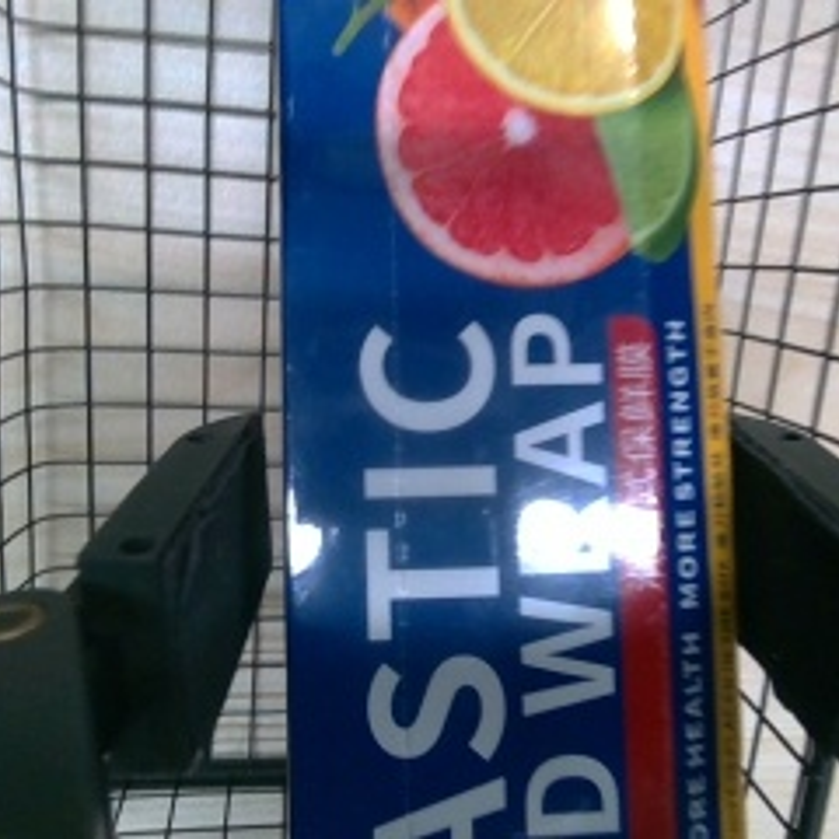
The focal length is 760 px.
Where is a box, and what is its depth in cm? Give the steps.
Pixel: (512, 637)
Edge pixels: (288, 420), (725, 415)
Apparent size = √((725 - 288)² + (420 - 415)²) = 437 px
Actual size ≈ 4.2 cm
Depth = focal length × actual size / apparent size = 760 × 4.2 / 437 = 7.3 cm
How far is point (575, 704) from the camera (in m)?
0.069
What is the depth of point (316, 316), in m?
0.070
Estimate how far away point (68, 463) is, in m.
0.172
